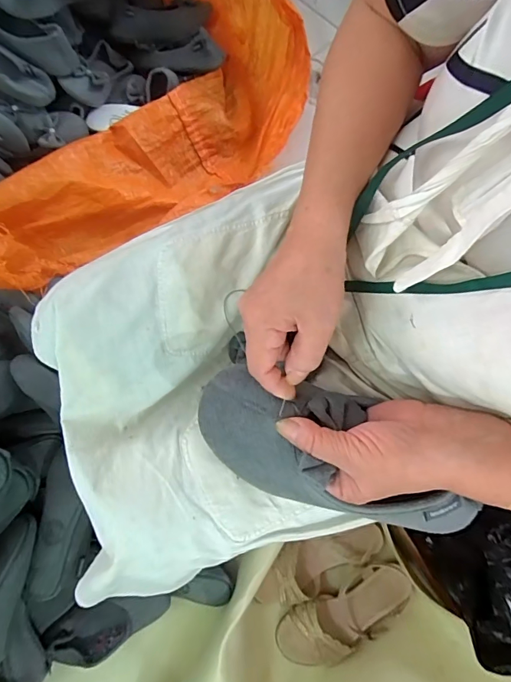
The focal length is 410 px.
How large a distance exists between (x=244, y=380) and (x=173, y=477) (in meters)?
0.11

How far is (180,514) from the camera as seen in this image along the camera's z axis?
0.36 meters

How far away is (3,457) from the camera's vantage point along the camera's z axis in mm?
548

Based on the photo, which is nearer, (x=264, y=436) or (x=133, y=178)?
(x=264, y=436)

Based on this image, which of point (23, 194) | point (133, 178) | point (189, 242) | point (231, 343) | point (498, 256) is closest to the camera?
point (498, 256)

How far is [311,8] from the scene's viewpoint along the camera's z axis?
3.325 feet

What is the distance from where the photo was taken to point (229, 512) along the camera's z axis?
36.6cm

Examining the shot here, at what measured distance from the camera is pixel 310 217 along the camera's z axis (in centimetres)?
29.8

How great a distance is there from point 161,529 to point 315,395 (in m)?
0.17

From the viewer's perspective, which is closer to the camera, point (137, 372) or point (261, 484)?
point (261, 484)

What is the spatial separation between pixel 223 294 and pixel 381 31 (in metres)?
0.24

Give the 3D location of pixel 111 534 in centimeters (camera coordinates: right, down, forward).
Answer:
(-12.6, 16.5, 36.0)

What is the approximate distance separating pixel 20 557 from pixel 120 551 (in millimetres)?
350

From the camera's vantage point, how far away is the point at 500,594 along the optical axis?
18.98 inches

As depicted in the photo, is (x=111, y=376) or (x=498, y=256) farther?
(x=111, y=376)

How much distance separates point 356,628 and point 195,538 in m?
0.52

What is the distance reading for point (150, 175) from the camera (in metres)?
0.80

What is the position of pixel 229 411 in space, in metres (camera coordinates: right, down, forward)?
(-0.023, 0.055, 0.337)

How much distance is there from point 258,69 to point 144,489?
986 millimetres

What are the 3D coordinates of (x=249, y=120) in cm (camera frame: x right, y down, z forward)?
(-1.6, -51.1, 90.9)

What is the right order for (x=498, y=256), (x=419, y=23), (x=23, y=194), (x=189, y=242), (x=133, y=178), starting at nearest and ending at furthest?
(x=498, y=256)
(x=419, y=23)
(x=189, y=242)
(x=23, y=194)
(x=133, y=178)

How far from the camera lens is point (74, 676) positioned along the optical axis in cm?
69.8

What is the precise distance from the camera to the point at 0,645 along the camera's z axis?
0.60 m
